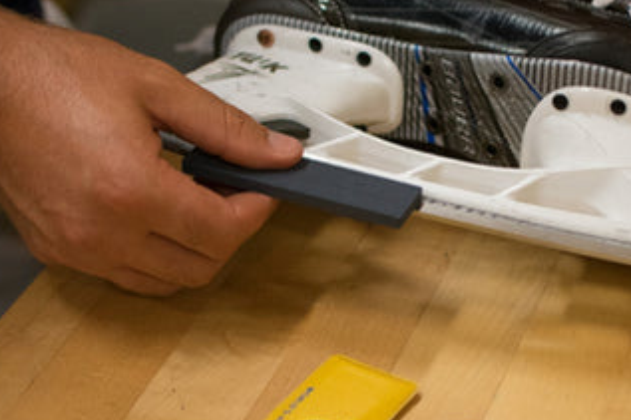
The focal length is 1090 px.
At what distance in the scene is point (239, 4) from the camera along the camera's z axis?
834mm

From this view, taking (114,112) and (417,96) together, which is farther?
(417,96)

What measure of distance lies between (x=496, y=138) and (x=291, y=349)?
8.2 inches

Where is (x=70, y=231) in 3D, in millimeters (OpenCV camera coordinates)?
(-150, 13, 679)

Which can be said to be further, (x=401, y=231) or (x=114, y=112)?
(x=401, y=231)

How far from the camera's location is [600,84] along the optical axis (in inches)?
27.3

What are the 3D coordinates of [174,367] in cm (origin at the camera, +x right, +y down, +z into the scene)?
(-9, 10, 69)

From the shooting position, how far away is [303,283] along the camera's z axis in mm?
752

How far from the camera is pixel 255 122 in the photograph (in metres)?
0.70

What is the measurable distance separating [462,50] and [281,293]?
21 cm

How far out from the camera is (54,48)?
68 centimetres

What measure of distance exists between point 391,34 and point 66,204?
26cm

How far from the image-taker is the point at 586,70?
696mm

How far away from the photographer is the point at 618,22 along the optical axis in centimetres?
72

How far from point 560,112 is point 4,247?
20.7 inches

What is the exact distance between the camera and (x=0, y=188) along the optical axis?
706mm

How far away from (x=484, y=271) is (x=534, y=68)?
0.47 feet

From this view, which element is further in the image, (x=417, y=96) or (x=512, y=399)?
(x=417, y=96)

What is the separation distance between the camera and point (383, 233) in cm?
79

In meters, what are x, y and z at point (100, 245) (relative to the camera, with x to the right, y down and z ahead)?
(-0.13, 0.02, 0.68)

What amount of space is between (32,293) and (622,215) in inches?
15.6
